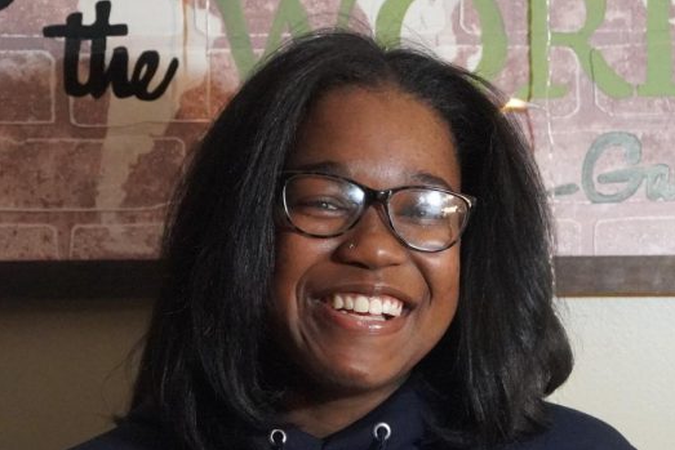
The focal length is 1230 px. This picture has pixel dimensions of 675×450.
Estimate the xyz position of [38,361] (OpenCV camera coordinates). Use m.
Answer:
(-0.33, 0.15, 1.33)

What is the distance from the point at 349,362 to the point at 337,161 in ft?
0.53

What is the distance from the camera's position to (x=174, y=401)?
1045mm

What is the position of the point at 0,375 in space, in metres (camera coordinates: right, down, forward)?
(-0.37, 0.17, 1.33)

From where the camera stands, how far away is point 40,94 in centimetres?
130

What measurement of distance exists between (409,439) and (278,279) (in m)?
0.18

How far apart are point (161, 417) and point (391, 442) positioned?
7.8 inches

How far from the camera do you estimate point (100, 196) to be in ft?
4.30

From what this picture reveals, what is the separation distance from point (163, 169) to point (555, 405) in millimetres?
484

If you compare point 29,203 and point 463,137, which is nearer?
point 463,137

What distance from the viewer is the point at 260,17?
51.9 inches

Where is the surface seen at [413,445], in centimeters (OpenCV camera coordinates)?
(6, 18, 105)

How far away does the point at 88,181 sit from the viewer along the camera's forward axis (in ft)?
4.29

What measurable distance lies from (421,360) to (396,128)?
217 mm

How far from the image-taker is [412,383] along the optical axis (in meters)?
1.08

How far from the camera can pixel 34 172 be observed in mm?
1303

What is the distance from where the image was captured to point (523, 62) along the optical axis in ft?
4.41

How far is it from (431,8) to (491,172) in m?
0.31

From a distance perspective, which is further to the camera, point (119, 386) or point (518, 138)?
point (119, 386)

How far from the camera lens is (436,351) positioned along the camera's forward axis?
3.65 ft
